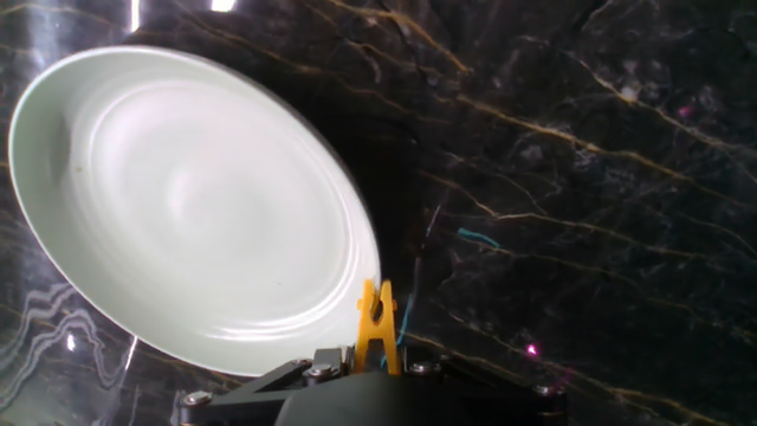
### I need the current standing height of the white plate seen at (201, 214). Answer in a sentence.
I'd say 0.028 metres.

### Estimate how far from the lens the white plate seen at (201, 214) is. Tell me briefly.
Estimated at 0.299 metres.

